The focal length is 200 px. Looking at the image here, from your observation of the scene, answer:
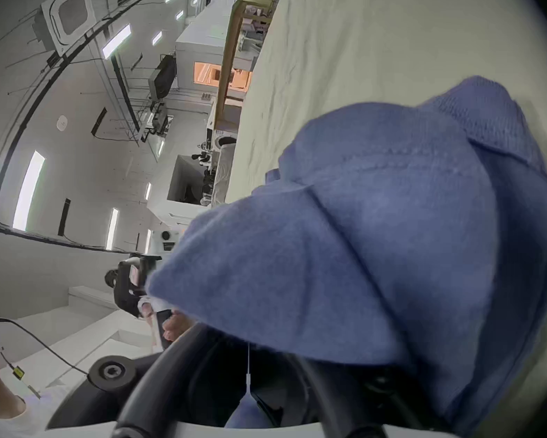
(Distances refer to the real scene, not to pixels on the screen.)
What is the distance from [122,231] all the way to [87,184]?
2.484 metres

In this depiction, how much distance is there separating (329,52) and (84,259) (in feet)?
25.236

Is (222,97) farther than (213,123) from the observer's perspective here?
No

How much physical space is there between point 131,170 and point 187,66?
4.753 meters

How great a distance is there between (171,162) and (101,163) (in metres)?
2.687

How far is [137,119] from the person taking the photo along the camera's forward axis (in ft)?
17.483

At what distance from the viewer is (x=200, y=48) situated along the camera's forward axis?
4643 mm

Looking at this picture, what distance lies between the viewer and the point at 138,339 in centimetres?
361.2

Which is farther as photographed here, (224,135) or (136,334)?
(136,334)

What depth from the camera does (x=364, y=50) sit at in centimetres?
7.6

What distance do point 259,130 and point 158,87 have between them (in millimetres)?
7254

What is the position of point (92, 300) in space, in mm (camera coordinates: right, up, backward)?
(-5425, -2647, -3981)

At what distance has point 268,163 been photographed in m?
0.255

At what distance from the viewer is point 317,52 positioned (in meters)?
0.134

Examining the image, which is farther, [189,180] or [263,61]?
[189,180]

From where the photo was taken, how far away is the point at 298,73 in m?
0.180

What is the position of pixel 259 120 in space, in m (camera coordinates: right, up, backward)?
(-0.029, 0.222, -0.411)

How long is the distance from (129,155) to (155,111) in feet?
6.922

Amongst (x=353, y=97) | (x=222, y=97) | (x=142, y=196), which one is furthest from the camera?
(x=142, y=196)

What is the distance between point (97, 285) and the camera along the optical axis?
4.719 meters

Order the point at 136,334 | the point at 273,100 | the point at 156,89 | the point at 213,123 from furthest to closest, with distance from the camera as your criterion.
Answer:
the point at 156,89 > the point at 136,334 > the point at 213,123 > the point at 273,100

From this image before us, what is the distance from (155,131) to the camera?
20.346ft

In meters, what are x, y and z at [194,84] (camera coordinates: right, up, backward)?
(-3.071, 5.436, -6.278)
